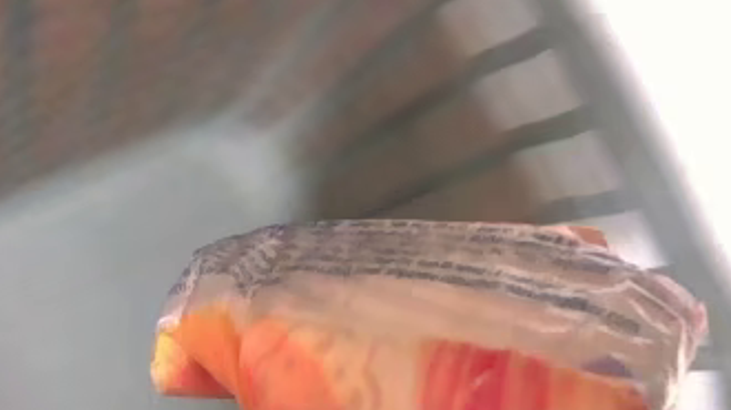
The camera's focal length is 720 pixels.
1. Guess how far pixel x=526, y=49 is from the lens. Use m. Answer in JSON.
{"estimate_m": 0.292}
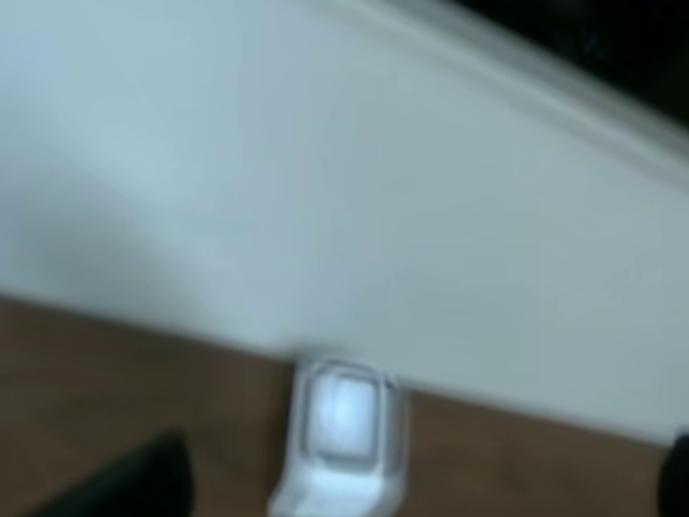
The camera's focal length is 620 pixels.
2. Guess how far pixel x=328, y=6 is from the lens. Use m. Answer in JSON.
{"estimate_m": 0.391}
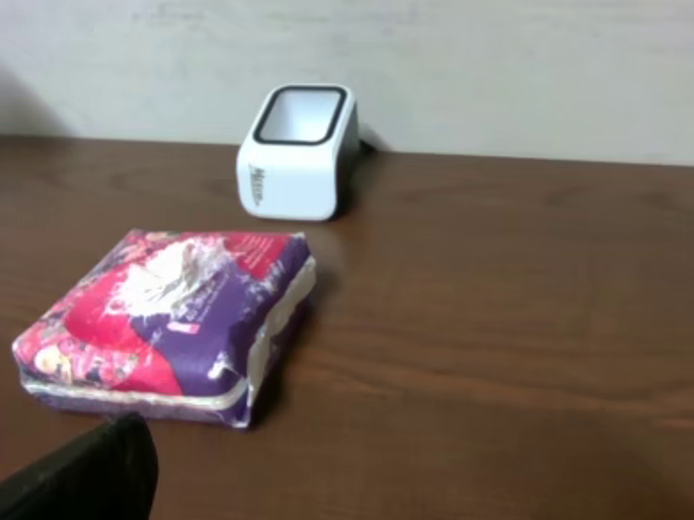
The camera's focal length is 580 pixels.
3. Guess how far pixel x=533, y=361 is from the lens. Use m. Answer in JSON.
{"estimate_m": 0.333}
